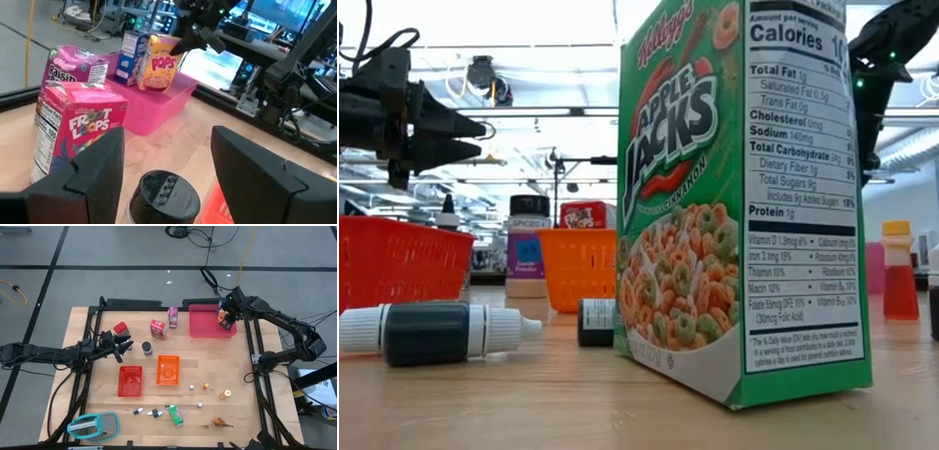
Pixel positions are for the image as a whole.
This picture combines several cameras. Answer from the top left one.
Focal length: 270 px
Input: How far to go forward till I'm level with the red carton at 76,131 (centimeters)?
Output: 12.4 cm.
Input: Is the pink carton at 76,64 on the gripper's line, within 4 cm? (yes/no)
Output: No.
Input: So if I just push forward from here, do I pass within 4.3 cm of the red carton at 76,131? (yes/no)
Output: No.
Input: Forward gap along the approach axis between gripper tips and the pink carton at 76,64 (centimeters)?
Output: 23.1 cm.
